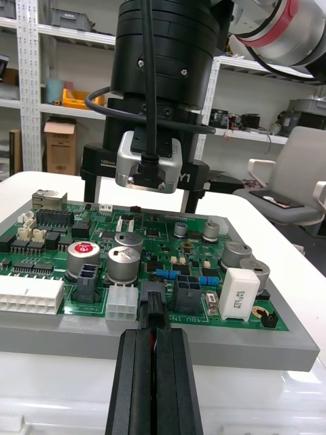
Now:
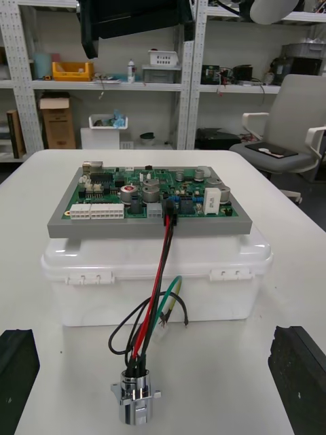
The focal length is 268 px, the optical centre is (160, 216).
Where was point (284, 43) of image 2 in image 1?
[291, 98]
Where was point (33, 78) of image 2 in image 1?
[42, 101]
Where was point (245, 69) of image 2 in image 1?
[253, 118]
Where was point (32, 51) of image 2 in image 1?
[46, 77]
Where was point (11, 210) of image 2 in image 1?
out of view
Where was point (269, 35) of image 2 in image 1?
[279, 89]
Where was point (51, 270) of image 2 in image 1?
out of view
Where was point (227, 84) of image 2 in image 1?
[235, 129]
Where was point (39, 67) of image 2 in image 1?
[50, 92]
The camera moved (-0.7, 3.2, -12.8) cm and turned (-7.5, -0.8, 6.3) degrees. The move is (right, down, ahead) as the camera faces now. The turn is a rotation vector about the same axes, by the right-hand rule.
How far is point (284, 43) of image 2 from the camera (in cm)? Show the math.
In image 1: (291, 98)
Lens distortion: small
With the camera's turn undone = (291, 98) rotated by (7.5, 0.8, -6.3) degrees = (289, 37)
Disparity in y = 37 − 43 = -6 px, too small to triangulate
Depth by eye ≈ 259.6 cm
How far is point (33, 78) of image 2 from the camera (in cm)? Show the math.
In image 1: (42, 101)
Lens distortion: small
With the camera's turn undone = (42, 101) rotated by (7.5, 0.8, -6.3) degrees = (24, 72)
Disparity in x = 24 − 33 = -9 px, too small to triangulate
Depth by eye ≈ 220.0 cm
